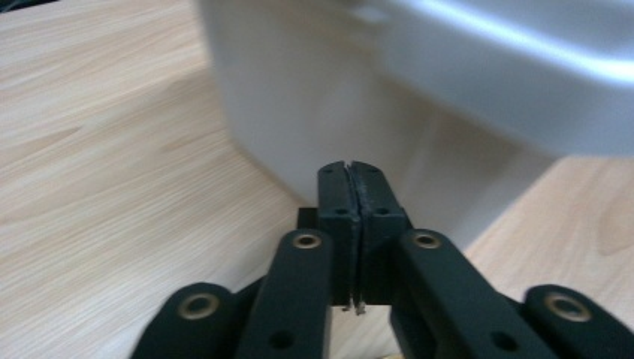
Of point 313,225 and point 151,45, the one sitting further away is point 151,45.
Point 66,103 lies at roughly 23.3 cm from the camera.
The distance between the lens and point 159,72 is 26.1 cm.
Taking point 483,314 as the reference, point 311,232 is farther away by 2.5 cm.
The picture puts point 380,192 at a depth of 8.8 cm.
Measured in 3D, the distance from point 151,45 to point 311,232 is 28.4 cm.
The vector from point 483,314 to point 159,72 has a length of 28.2 cm.
